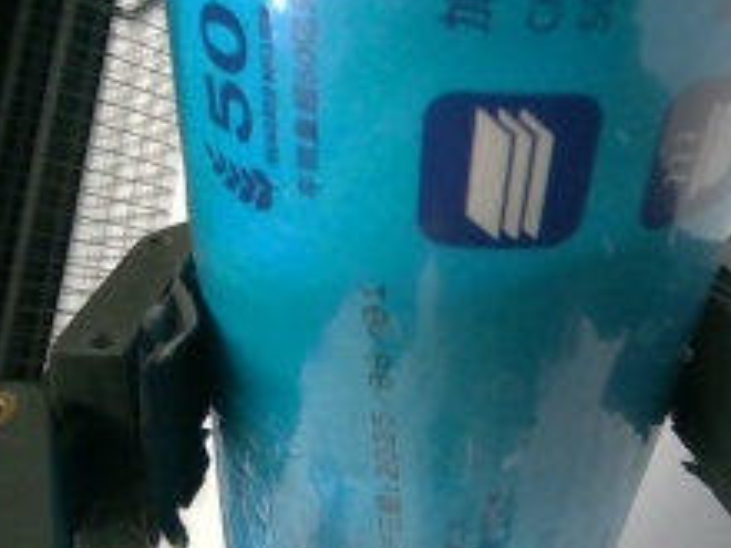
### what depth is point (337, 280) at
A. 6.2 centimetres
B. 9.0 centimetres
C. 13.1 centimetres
A

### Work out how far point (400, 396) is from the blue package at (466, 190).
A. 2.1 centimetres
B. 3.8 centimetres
A

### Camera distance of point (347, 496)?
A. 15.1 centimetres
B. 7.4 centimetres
B

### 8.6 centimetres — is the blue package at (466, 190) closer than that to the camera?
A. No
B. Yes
B

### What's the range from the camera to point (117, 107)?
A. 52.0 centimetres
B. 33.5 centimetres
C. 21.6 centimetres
A

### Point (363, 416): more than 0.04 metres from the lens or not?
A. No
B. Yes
B

